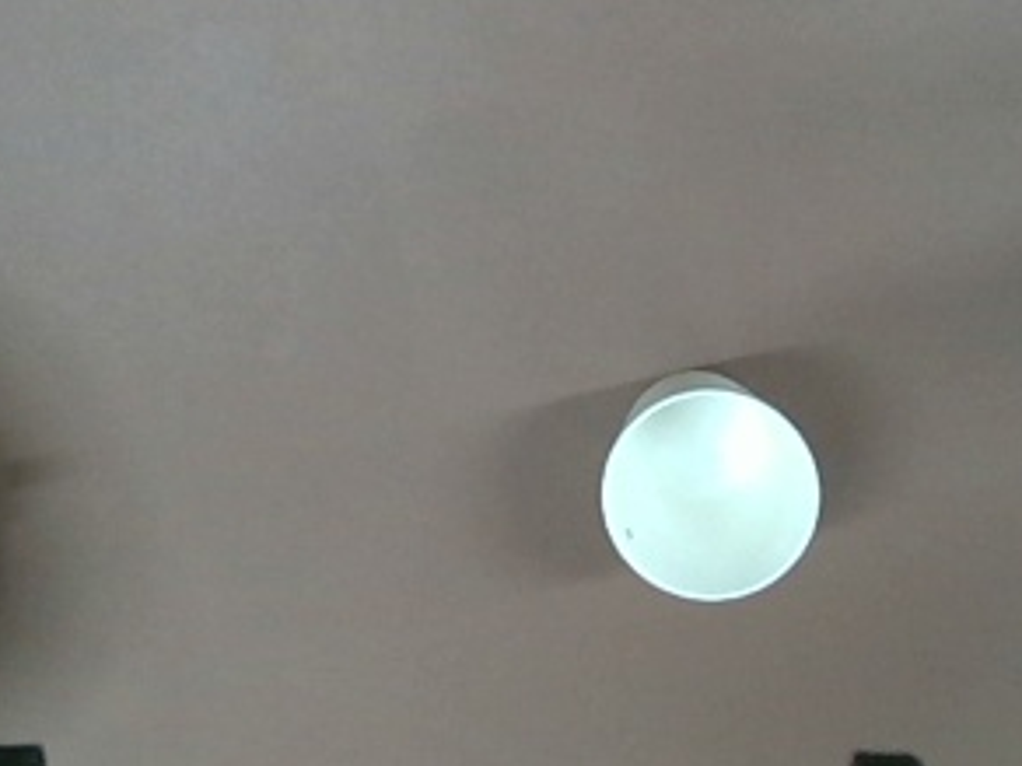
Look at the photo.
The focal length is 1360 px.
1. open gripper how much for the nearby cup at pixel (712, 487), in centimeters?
7.7 cm
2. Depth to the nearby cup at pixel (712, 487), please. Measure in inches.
19.2 in
